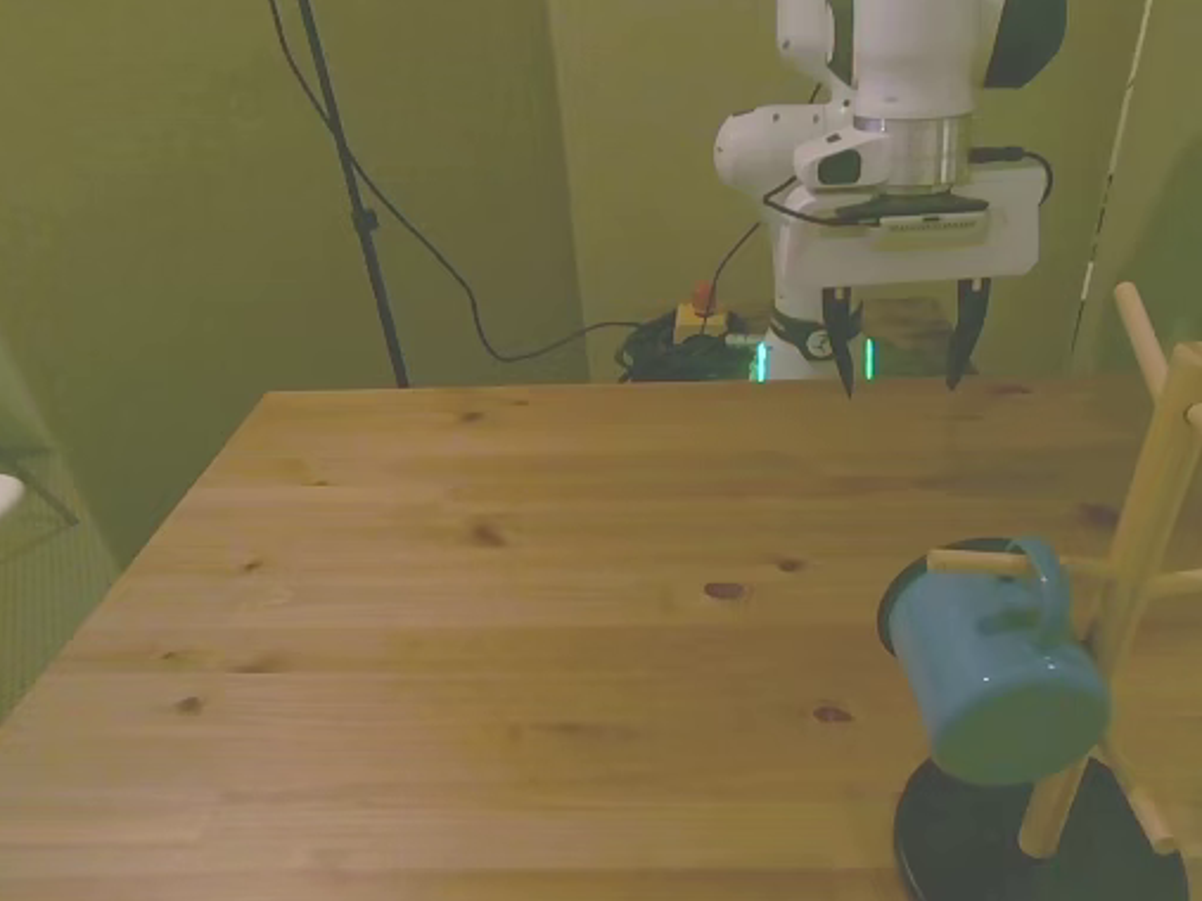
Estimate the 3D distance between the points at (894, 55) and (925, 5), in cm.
3.5
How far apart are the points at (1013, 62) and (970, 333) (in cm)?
20.5
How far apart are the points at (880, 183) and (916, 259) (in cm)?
7.4
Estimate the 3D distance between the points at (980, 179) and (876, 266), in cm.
9.7
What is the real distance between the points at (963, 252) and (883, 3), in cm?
19.0
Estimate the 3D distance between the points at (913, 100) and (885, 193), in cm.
7.1
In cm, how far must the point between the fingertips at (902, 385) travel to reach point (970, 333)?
7.0
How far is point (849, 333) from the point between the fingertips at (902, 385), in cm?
7.1
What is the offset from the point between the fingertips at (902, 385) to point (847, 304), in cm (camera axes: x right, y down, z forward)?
-5.3, -6.1, -4.3
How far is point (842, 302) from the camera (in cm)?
73.3
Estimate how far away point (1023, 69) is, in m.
0.708
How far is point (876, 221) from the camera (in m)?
0.700
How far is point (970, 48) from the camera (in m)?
0.627
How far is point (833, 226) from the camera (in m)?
0.701
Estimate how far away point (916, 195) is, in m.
0.676
